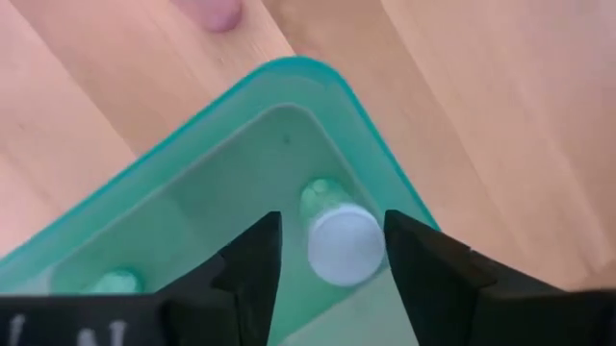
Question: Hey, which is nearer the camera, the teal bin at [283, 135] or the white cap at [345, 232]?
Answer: white cap

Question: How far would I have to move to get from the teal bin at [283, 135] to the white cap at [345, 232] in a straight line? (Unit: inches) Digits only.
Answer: 2.9

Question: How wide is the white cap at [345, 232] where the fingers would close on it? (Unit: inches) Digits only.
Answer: 1.0

